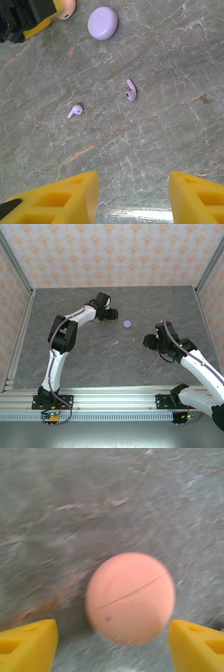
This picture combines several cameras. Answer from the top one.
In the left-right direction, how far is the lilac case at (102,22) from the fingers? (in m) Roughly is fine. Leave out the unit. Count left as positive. 0.05
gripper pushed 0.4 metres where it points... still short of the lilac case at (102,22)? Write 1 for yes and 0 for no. 0
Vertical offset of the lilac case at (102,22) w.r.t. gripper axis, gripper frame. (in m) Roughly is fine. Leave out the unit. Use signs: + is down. -0.07
